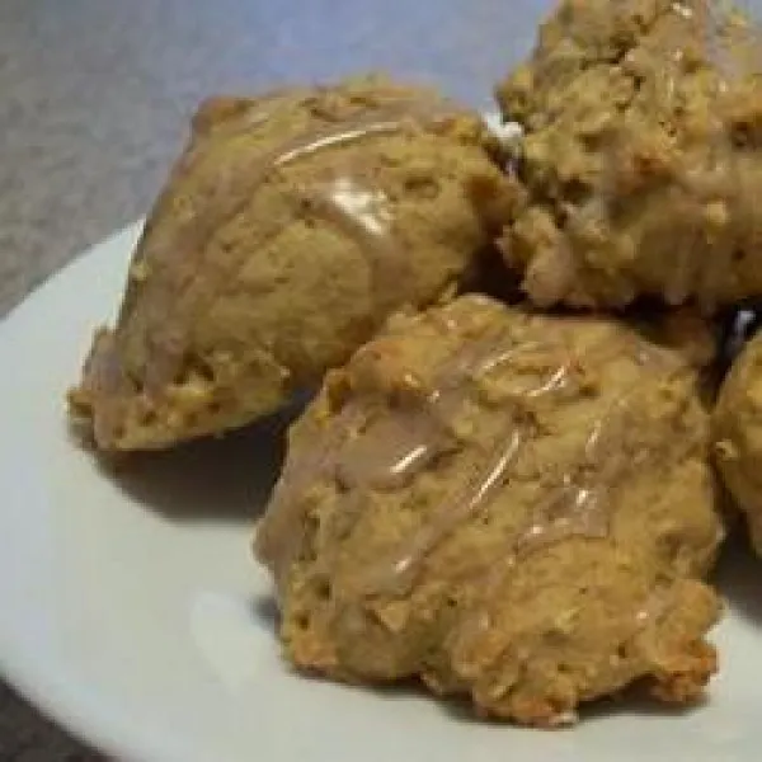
Operator: Is the golden brown cookie seen at (499, 513) in excess of 0.3m from the lens?
Robot: Yep.
Operator: Now find how far pixel (80, 481) is from the golden brown cookie seen at (499, 513). I need it in m. Tell me briefly.
Robot: Pixel (80, 481) lies at a distance from the golden brown cookie seen at (499, 513) of about 0.076m.
Operator: Range to pixel (80, 481) in m? Tell me briefly.
Robot: The range from the camera to pixel (80, 481) is 0.462m.
Operator: Looking at this photo, what's the depth of pixel (749, 560) in m? Tell me briefly.
Robot: The z-distance from the camera to pixel (749, 560) is 0.445m.
Operator: How far does pixel (492, 502) lie from the point of view of this shot in m? Tell me briefly.
Robot: Pixel (492, 502) is at a depth of 0.416m.
